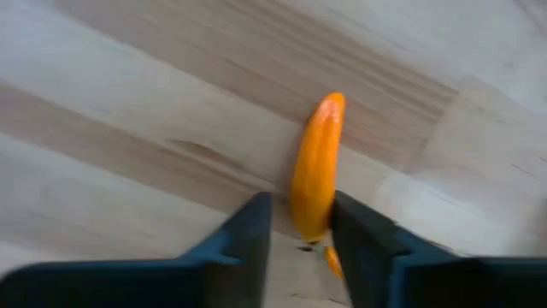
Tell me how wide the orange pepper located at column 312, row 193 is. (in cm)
1.3 cm
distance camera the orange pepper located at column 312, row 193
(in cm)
9.7 cm
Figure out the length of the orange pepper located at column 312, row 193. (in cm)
5.4 cm
